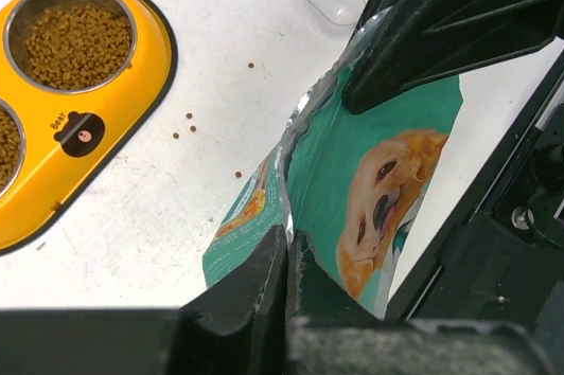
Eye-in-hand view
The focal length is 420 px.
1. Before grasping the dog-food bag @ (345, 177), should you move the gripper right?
yes
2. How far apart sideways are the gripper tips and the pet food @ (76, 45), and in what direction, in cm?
left: 25.2 cm
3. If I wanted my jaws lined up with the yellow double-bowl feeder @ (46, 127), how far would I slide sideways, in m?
left: 0.271 m
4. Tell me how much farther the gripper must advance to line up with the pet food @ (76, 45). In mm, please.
329 mm
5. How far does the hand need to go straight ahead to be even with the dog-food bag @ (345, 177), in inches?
1.7 in
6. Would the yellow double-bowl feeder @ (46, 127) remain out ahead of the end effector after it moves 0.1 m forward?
yes
